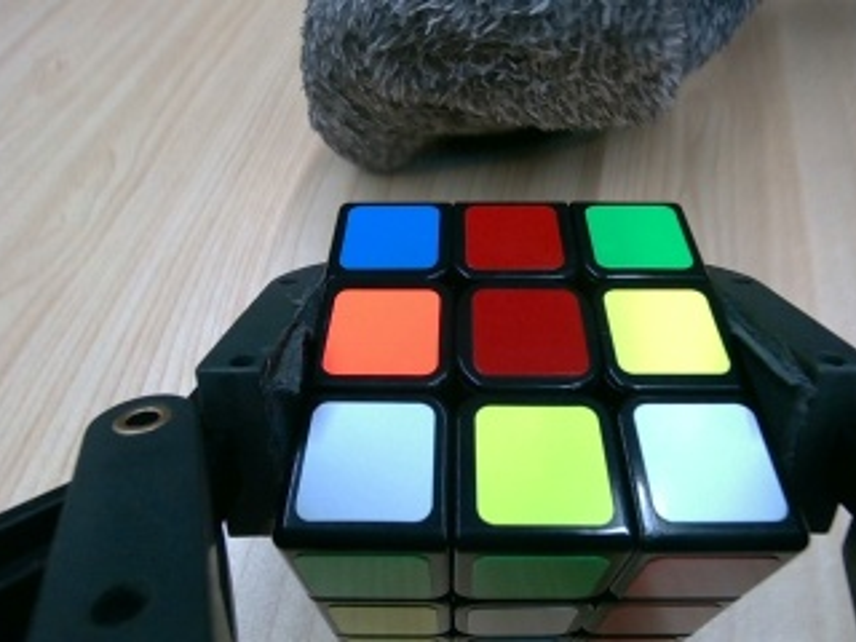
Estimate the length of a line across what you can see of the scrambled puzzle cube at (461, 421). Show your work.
True size ≈ 5.9 cm
Edges: (300, 421), (758, 421)
Apparent size = 758 - 300 = 458 px
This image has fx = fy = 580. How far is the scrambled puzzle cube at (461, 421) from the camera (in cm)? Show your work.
Depth = focal length × true size / apparent size = 580 × 5.9 / 458 = 7.5 cm
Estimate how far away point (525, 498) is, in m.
0.07
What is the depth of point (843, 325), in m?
0.17
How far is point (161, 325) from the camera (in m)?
0.19
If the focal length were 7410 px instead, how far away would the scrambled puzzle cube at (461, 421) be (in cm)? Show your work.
Depth = focal length × true size / apparent size = 7410 × 5.9 / 458 = 95.5 cm
